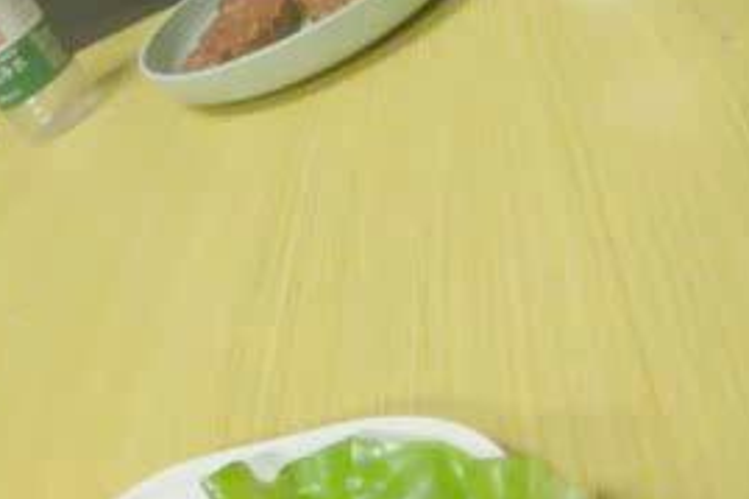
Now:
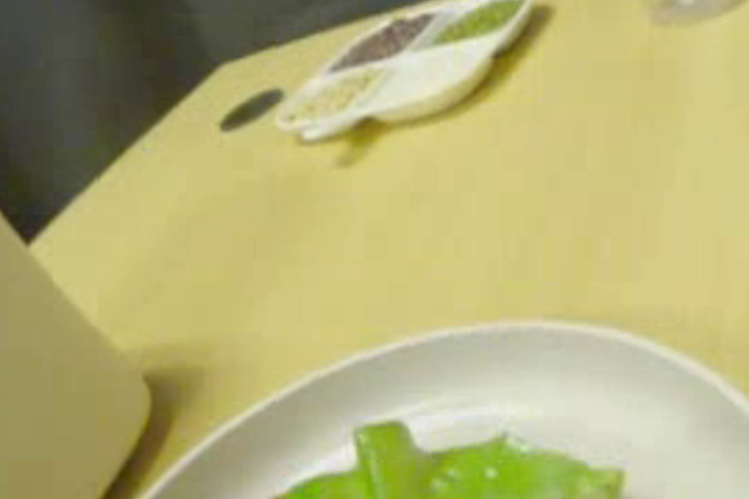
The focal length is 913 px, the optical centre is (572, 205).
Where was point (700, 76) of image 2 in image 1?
[25, 195]
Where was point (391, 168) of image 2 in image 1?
out of view
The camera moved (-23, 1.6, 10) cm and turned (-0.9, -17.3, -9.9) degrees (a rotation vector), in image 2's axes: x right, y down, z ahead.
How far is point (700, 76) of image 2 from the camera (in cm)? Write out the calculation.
Same point in image 1: (25, 195)
Lens distortion: too large to triangulate
Depth by eye ~ 45.5 cm
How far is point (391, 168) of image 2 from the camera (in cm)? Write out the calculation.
Same point in image 1: out of view, so can't triangulate
Depth by eye ~ 49.4 cm
